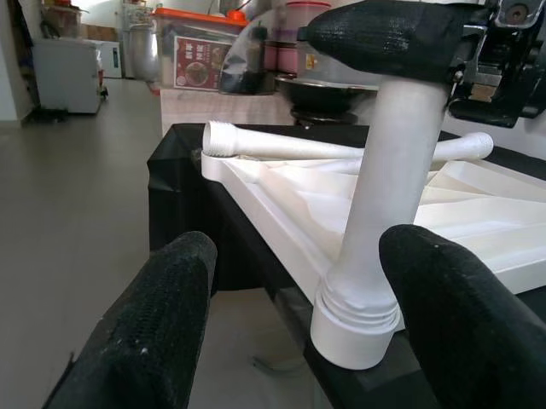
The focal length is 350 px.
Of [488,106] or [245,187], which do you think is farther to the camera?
[245,187]

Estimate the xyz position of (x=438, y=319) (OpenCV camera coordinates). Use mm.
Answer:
(34, 24, 71)

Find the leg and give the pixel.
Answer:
(374, 256)

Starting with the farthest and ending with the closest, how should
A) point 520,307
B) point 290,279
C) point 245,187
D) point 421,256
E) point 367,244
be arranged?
point 245,187, point 290,279, point 367,244, point 421,256, point 520,307

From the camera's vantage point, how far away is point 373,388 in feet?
0.686

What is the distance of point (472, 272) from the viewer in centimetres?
6.9

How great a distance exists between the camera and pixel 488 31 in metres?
0.132

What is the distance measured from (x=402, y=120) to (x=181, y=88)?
3.889ft

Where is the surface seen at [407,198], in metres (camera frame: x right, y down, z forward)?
(0.069, -0.003, 0.180)

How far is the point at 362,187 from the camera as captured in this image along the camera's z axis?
0.626ft

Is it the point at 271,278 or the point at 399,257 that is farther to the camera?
the point at 271,278

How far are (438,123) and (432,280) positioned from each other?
0.118 meters

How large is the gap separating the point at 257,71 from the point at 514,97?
128.7cm

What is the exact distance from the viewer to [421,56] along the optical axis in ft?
0.467

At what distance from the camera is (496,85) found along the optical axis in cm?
13.7

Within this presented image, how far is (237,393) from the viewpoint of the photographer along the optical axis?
0.882 metres

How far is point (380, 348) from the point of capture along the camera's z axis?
8.42 inches

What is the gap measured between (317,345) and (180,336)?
0.180m
